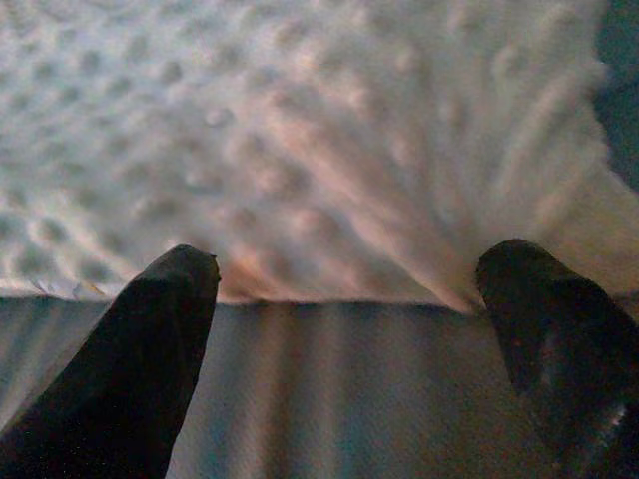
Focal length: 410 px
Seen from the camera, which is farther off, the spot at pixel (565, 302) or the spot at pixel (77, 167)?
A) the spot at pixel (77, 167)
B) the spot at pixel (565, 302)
A
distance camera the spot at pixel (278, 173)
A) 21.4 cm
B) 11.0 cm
B
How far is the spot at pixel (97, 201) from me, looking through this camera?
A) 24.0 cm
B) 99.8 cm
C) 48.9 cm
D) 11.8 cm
D
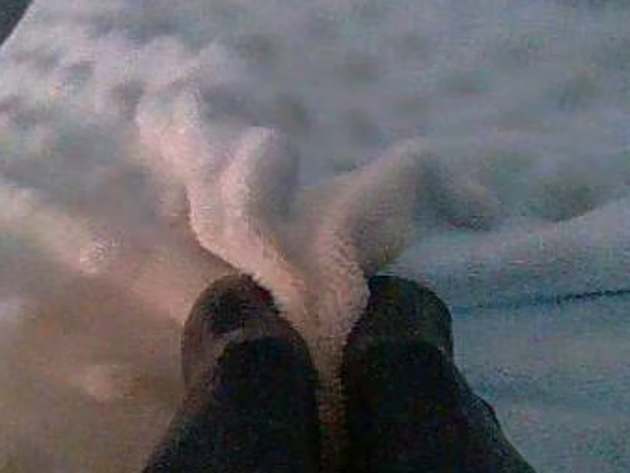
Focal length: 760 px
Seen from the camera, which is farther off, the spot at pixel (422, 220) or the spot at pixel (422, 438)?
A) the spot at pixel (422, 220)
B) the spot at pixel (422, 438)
A
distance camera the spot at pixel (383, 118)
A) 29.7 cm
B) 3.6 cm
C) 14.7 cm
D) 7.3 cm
C
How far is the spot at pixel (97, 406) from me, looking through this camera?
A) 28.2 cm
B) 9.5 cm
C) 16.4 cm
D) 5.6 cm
B
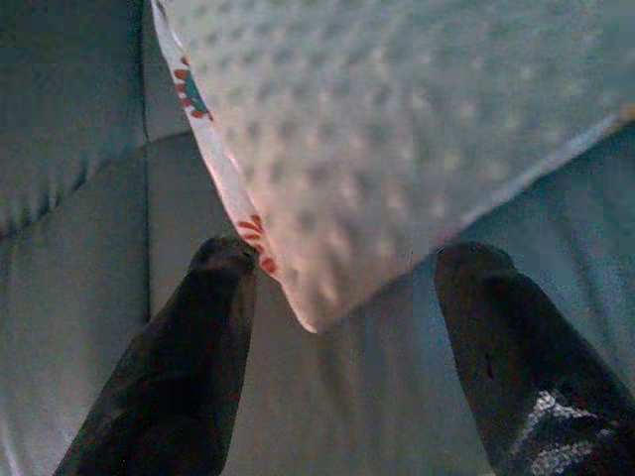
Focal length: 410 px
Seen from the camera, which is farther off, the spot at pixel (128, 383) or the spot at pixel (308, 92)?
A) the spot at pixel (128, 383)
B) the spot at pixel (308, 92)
B
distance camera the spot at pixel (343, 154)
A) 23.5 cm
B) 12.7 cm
B
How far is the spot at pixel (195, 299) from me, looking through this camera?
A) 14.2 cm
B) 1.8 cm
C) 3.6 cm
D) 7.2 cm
D
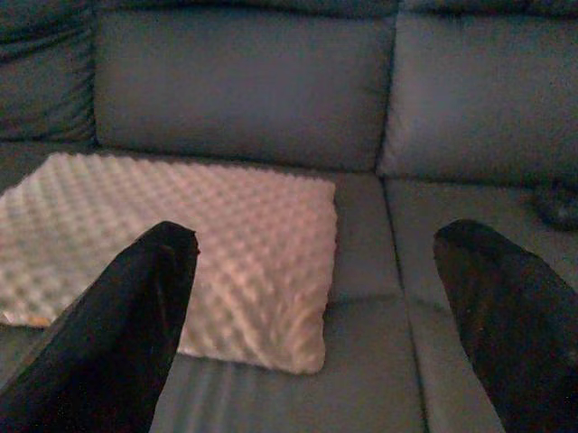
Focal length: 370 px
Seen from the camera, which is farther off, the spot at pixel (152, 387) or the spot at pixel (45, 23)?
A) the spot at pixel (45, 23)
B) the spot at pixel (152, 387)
A
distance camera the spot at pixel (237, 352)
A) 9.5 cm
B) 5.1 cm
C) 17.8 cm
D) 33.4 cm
D
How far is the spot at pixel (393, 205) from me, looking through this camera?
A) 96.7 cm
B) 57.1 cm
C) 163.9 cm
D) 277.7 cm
B
